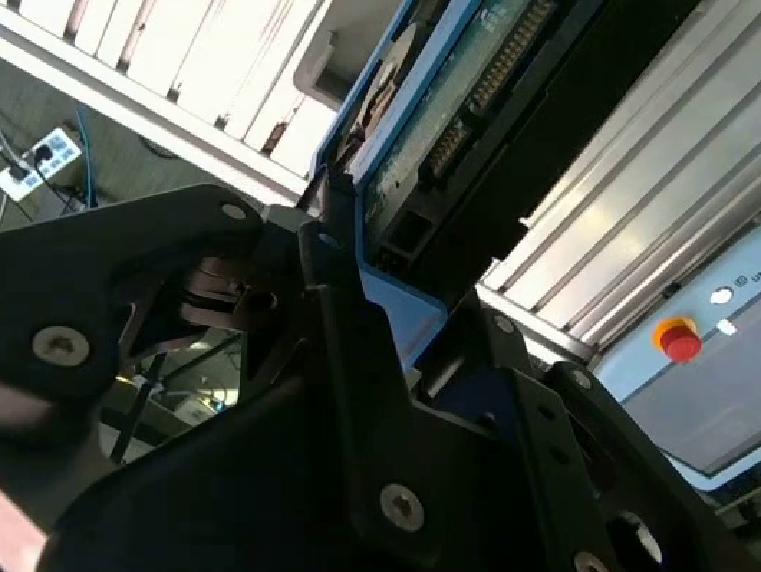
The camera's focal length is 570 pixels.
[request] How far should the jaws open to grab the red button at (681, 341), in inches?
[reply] roughly 1.2 in
